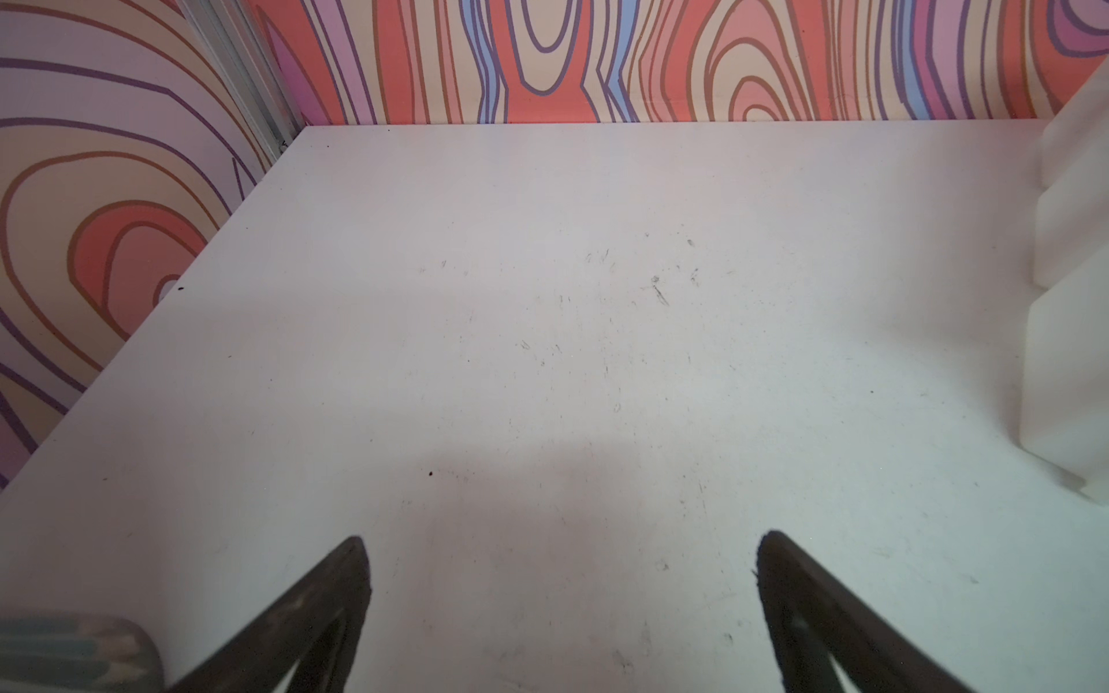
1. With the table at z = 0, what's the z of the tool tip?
65 millimetres
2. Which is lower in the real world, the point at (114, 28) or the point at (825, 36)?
the point at (825, 36)
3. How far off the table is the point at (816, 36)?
48 millimetres
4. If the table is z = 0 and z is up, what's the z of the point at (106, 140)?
50 millimetres
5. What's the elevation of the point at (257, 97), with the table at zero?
21 millimetres
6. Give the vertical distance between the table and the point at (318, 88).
17 millimetres
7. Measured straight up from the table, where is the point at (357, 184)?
0 millimetres
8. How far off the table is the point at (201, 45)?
65 millimetres
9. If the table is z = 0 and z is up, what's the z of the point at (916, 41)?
44 millimetres
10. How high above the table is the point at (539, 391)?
0 millimetres
